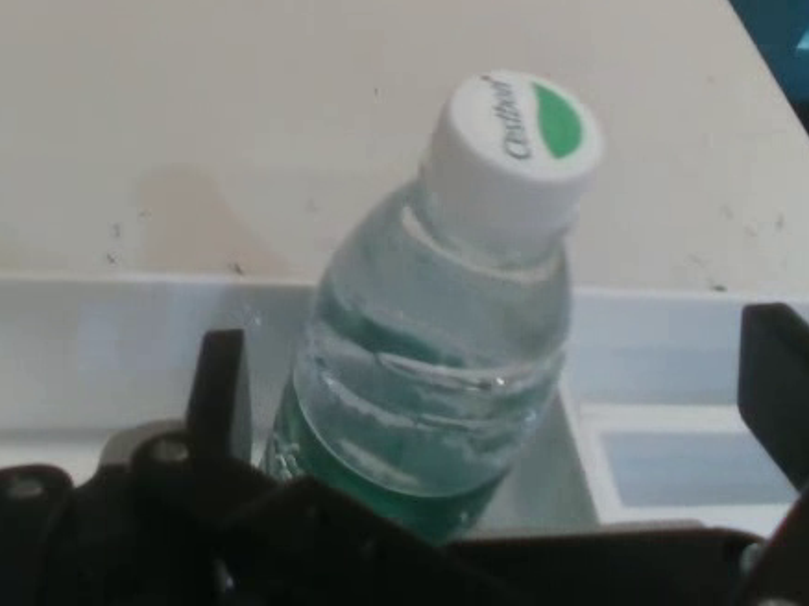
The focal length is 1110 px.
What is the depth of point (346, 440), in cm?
25.5
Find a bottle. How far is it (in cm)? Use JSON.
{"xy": [451, 331], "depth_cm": 23.4}
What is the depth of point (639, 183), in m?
0.502
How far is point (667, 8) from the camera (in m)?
0.607
